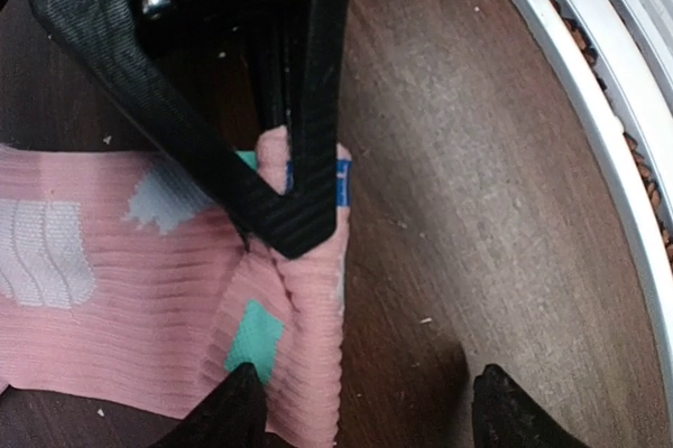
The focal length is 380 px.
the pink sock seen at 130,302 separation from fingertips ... 8 cm.
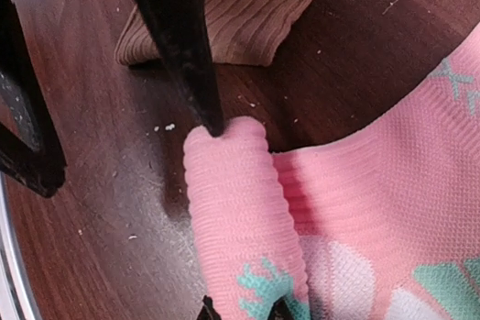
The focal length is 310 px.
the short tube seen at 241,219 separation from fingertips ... 4 cm.
